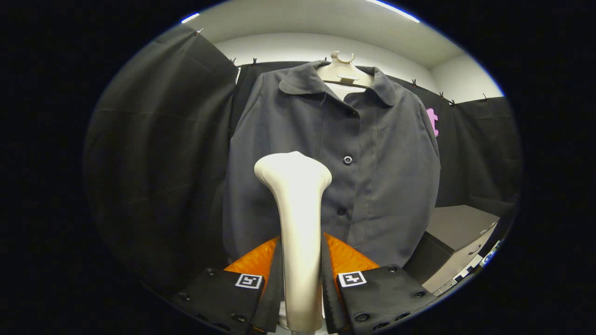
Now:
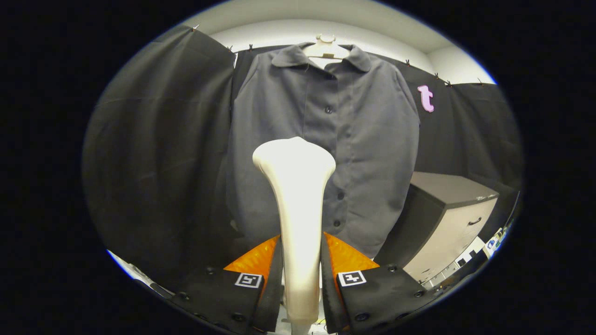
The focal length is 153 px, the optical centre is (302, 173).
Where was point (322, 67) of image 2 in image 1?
[341, 98]
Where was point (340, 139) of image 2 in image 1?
[359, 196]
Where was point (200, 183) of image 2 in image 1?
[194, 209]
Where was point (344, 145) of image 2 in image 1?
[362, 204]
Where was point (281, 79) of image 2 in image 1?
[291, 112]
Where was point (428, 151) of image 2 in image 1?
hidden
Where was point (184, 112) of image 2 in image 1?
[180, 132]
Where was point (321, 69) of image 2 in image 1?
[340, 101]
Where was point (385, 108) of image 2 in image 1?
[409, 154]
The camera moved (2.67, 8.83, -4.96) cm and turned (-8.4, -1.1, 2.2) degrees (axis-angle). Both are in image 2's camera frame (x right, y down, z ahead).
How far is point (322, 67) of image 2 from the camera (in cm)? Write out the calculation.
Match in image 1: (341, 98)
Lens distortion: too large to triangulate
Depth by eye ~ 28.5 cm
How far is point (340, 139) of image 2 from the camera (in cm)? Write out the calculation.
Match in image 1: (359, 196)
Lens distortion: too large to triangulate
Depth by eye ~ 31.3 cm
